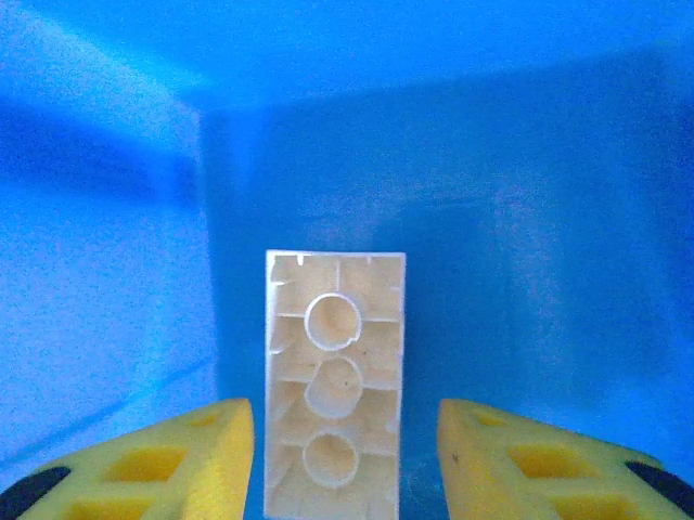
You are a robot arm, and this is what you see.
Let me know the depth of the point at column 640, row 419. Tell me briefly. 106 mm from the camera.
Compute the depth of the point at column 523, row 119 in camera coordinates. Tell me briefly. That's 107 mm.
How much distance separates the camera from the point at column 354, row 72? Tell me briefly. The point at column 354, row 72 sits about 111 mm away.
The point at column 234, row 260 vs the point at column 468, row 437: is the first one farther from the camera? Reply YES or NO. YES
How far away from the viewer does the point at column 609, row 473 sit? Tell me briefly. Around 60 mm.
